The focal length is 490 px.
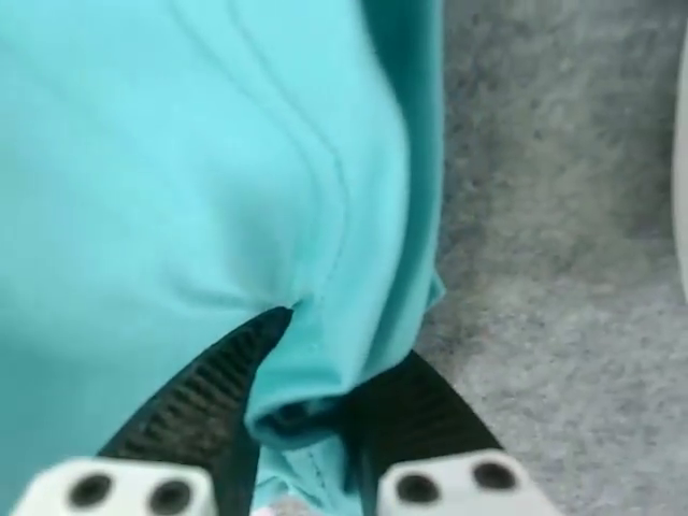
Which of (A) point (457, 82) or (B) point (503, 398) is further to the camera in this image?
(B) point (503, 398)

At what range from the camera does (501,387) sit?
0.129 meters

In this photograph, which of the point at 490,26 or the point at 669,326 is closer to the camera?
the point at 490,26

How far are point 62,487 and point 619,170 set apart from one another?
0.110 m

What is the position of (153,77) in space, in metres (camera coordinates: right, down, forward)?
(-0.033, -0.031, 0.088)

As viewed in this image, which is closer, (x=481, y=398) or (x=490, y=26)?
(x=490, y=26)

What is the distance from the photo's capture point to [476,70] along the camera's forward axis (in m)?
0.085

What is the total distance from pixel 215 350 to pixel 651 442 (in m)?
0.126

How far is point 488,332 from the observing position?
11.8cm

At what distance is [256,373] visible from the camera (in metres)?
0.102

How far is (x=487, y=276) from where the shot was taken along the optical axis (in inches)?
4.29

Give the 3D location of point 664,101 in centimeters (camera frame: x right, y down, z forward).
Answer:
(5.8, -2.7, 8.7)

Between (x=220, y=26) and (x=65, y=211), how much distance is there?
0.053 metres

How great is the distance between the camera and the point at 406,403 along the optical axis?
0.095m

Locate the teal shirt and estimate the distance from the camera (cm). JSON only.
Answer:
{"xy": [161, 161], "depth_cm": 9.6}

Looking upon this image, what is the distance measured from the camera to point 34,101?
9.1 centimetres

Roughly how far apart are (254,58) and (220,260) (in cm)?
4.4

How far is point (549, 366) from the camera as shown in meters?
0.124
